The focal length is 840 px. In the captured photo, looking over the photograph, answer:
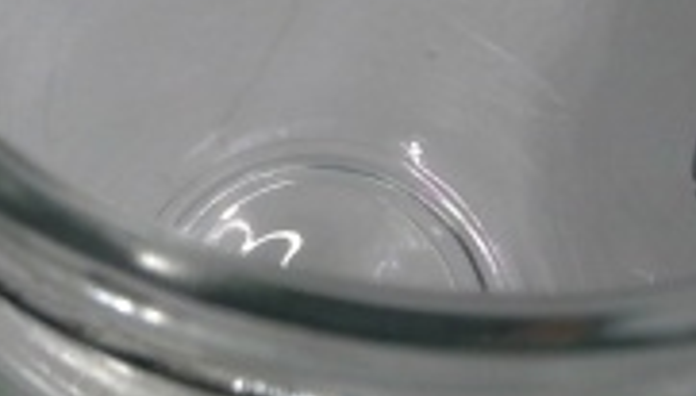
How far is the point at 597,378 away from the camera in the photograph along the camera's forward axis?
0.208ft

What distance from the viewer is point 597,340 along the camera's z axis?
6.3 centimetres

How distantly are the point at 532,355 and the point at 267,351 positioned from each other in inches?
0.75

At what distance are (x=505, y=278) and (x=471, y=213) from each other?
1.6cm

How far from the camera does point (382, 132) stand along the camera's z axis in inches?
7.72

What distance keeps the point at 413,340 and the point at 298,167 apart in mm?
137

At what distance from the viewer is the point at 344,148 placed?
197mm

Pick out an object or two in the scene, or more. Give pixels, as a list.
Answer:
- open glass jar [401, 124]

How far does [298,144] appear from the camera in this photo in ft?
0.64

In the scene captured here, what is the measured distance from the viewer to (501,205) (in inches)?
7.59

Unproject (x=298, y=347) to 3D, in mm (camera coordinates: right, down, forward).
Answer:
(-4, 11, 61)

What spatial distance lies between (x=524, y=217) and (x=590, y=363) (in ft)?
0.43

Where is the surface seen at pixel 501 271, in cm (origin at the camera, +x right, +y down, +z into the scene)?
(3.4, 1.6, 19.2)

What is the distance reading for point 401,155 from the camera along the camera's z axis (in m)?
0.20

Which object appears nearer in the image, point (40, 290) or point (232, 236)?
point (40, 290)

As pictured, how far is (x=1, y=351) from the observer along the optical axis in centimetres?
6.8
